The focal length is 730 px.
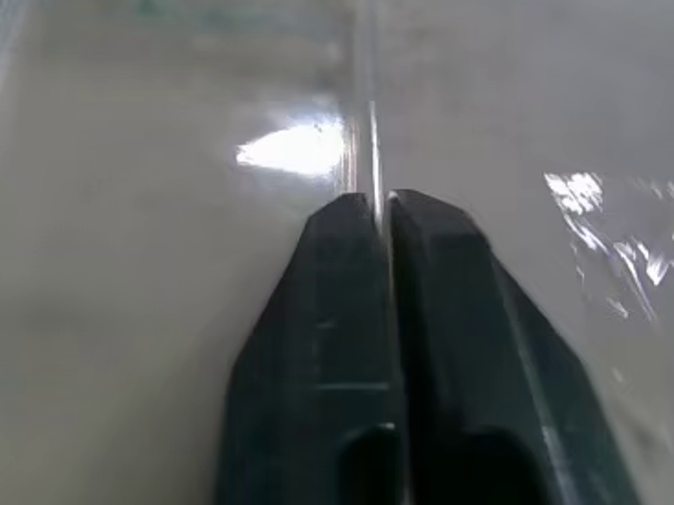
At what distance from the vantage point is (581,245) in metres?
0.113

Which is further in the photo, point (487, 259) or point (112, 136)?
point (112, 136)

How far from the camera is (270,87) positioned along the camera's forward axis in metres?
0.116

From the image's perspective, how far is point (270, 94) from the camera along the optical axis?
11.5 cm

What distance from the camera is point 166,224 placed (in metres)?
0.098

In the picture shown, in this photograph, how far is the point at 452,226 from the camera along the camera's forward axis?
0.091 meters

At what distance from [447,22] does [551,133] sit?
29 mm

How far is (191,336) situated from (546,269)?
0.175ft

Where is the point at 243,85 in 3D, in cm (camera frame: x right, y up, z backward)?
(-1.5, 2.7, -11.4)

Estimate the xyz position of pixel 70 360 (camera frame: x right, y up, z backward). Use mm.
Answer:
(-31, -13, -85)

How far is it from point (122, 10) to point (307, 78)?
0.033 meters

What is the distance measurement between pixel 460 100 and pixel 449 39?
1.5cm

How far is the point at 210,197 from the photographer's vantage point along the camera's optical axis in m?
0.102

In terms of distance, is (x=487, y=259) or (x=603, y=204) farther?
(x=603, y=204)

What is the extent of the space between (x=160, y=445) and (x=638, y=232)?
8.0 cm

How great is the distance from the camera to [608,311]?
10.8 cm

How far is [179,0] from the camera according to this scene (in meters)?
0.120

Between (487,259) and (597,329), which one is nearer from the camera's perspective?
(487,259)

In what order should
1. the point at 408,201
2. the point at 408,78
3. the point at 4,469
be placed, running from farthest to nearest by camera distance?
the point at 408,78
the point at 408,201
the point at 4,469

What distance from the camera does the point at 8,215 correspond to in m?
0.092

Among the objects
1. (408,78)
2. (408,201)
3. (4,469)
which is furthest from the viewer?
(408,78)

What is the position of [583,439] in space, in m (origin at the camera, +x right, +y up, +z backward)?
(0.021, -0.016, -0.063)

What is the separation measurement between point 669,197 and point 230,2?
82 mm
